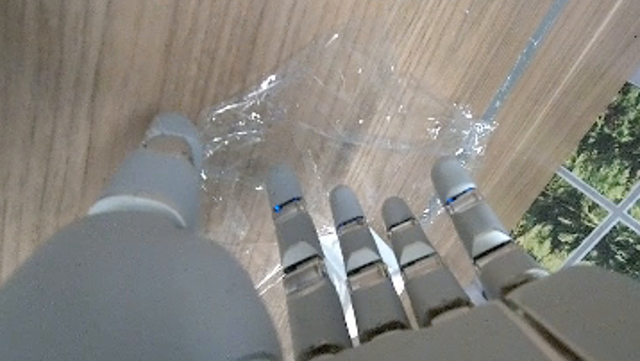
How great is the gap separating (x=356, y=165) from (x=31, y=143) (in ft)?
0.557

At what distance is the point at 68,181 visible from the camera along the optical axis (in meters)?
0.157

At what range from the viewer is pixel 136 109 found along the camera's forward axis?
159mm

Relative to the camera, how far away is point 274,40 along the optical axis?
0.177 meters

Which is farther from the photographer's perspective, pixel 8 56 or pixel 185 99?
pixel 185 99

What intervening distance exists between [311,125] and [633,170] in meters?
0.449

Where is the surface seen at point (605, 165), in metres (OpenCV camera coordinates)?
(0.351, -0.015, 0.485)

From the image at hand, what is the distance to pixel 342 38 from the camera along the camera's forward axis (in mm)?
197

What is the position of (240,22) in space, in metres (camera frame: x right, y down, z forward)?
(-0.031, -0.055, 0.164)

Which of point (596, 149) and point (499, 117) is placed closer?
point (499, 117)

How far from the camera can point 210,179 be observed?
7.66 inches

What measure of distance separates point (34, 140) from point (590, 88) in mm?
478

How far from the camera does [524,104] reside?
35.2 cm

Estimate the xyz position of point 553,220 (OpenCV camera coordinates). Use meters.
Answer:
(0.313, 0.051, 0.523)

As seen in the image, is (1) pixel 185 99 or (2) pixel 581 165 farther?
(2) pixel 581 165

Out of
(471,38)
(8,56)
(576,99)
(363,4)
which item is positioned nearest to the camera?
(8,56)

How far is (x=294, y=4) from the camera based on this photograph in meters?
0.174

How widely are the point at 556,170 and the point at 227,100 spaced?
492 mm

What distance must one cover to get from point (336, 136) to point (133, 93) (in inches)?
4.38

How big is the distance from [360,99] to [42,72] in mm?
145

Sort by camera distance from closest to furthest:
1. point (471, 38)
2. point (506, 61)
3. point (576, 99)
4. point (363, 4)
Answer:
point (363, 4) → point (471, 38) → point (506, 61) → point (576, 99)

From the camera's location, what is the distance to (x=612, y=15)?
13.88 inches

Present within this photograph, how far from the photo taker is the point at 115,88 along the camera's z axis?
150 millimetres
